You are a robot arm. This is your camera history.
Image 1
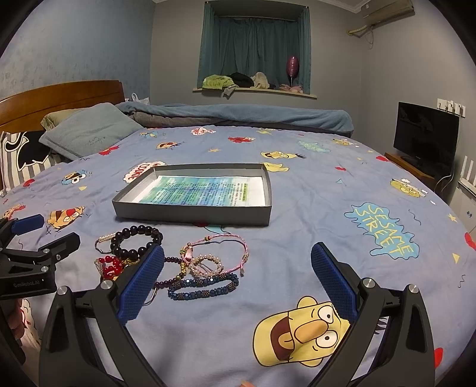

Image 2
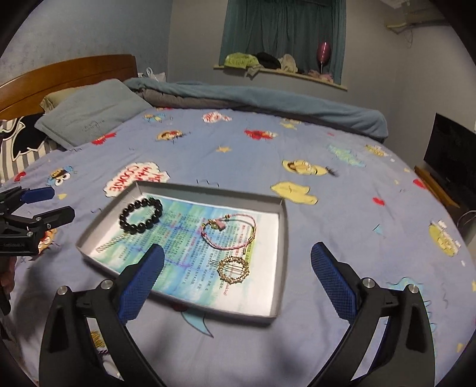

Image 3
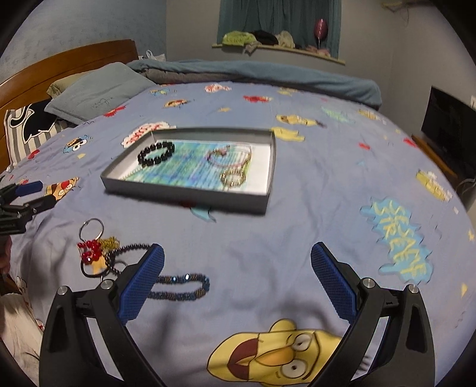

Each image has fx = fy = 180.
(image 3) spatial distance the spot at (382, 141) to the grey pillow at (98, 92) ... 1.307m
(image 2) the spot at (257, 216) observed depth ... 0.303m
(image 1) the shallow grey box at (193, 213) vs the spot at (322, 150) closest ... The shallow grey box at (193, 213)
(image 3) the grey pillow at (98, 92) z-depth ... 0.665m
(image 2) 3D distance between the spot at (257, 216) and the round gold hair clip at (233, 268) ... 0.106m
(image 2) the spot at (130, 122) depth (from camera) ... 0.740m
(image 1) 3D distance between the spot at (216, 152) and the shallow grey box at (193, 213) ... 0.424m
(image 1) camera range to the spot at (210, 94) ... 2.123m
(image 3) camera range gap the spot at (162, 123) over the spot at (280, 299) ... 0.357m
